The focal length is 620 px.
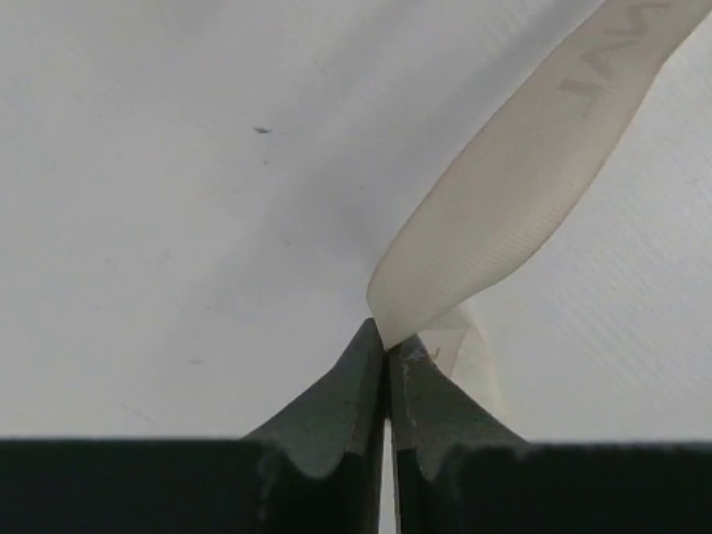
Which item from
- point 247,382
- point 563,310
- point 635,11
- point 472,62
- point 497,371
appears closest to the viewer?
point 635,11

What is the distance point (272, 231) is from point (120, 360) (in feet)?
0.413

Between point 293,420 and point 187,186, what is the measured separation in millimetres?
216

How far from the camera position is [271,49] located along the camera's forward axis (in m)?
0.246

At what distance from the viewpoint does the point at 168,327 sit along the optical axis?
0.319m

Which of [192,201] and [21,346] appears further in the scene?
[21,346]

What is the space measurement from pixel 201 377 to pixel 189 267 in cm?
6.2

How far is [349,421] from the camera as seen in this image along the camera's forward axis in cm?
8.4

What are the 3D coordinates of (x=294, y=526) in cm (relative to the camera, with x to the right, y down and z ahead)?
(-0.4, 1.7, 4.1)

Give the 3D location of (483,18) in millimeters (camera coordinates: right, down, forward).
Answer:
(46, -90, 218)

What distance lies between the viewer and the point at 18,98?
29.1cm

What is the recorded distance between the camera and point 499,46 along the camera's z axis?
220 millimetres

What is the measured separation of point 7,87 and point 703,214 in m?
0.305

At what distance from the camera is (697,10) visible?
0.193 metres

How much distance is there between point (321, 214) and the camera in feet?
0.880

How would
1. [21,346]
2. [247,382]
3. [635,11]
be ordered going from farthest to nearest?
1. [21,346]
2. [247,382]
3. [635,11]

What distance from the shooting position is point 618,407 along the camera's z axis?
0.859 feet

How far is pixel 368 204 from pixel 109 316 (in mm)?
159

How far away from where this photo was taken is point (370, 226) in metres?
0.263

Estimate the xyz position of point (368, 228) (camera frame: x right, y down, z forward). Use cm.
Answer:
(0.6, -1.6, 26.4)

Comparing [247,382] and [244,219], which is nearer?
[244,219]

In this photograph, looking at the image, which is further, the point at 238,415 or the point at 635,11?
the point at 238,415
